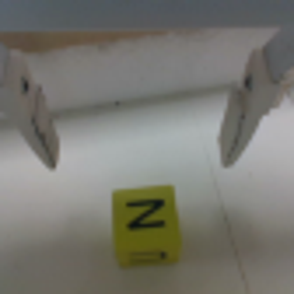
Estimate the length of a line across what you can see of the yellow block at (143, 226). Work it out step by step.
Physical span ≈ 3.3 cm
Opposite edges: (113, 229), (175, 223)
Apparent span = sqrt((175 - 113)^2 + (229 - 223)^2) = 62 px
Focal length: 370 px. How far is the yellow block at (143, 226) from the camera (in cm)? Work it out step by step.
Depth = focal length * physical span / apparent span = 370 * 3.3 / 62 = 19.7 cm
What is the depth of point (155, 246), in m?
0.190
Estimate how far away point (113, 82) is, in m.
0.258
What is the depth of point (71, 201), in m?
0.238
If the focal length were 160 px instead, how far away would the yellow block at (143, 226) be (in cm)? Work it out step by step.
Depth = focal length * physical span / apparent span = 160 * 3.3 / 62 = 8.5 cm
